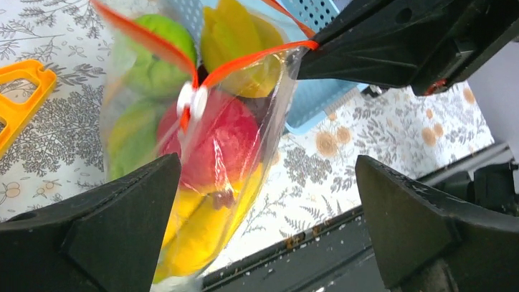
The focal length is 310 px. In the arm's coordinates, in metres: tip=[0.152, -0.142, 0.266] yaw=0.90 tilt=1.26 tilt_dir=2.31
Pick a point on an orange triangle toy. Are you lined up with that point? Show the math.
Orange triangle toy: pixel (1, 102)
Spot straight below the gripper: (173, 206)
Gap right in the picture: about -0.182 m
Gap up in the picture: about 0.091 m
Picture right, in the arm's axes = (cos(yaw), sin(yaw)) = (cos(0.90), sin(0.90)) = (0.622, 0.783)
Picture up, in the arm's axes = (-sin(yaw), cos(yaw)) = (-0.783, 0.622)
Move = gap right * picture right + gap up * picture up = -0.182 * (0.622, 0.783) + 0.091 * (-0.783, 0.622) = (-0.184, -0.086) m
Goal = tip + move = (0.152, -0.142) + (-0.184, -0.086) = (-0.032, -0.228) m
Length of the move = sqrt((-0.184)^2 + (-0.086)^2) = 0.203 m
Lined up (within 0.02 m)? 0.203 >= 0.02, so no
